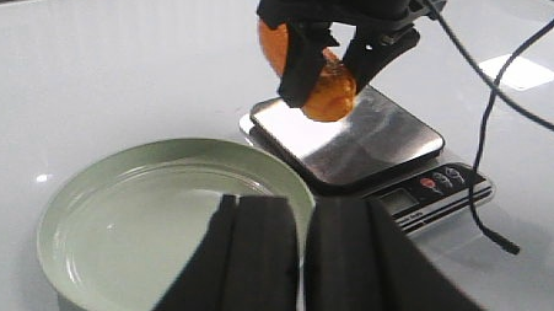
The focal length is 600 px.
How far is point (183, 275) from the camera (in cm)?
8.6
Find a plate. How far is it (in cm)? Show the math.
Location: (124, 225)
Endpoints: (47, 275), (283, 163)
Size in the image = √((283 − 47)² + (275 − 163)²) = 261 px
Actual size ≈ 19.2 cm
Distance = focal length × actual size ÷ size in the image = 600 × 19.2 ÷ 261 = 44.1 cm
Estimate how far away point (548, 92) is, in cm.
70.3
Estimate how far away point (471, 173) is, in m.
0.515
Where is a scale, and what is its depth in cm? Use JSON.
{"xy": [381, 154], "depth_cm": 50.9}
